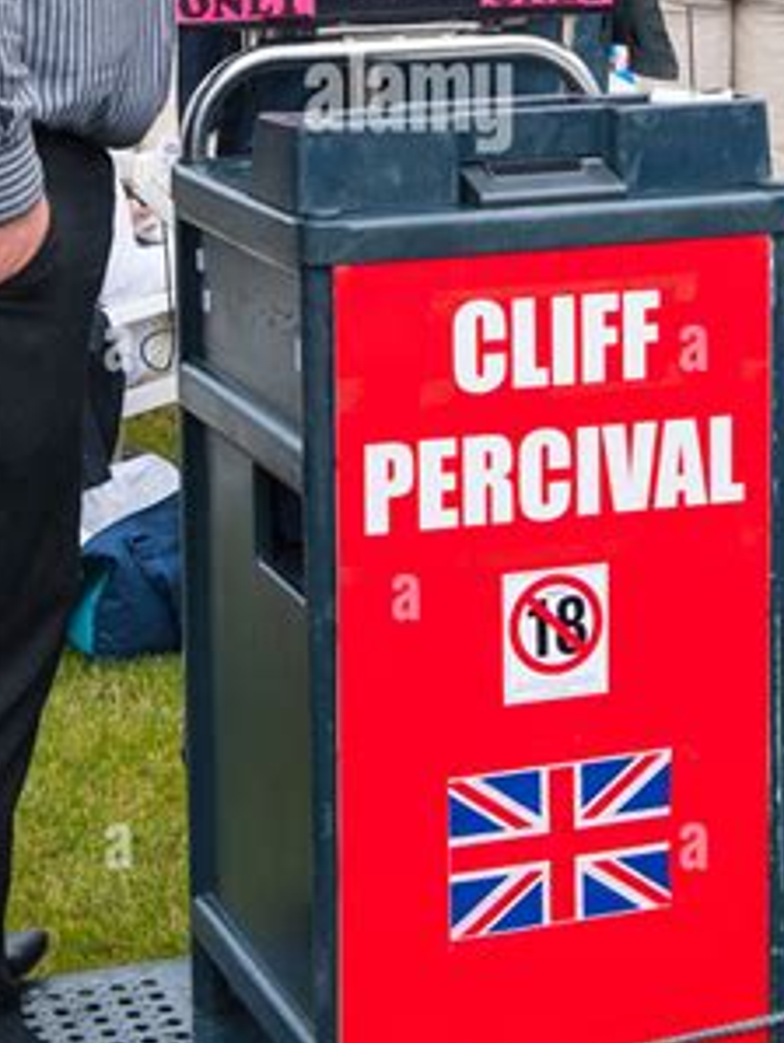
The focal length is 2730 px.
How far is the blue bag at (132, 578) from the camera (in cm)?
596.5
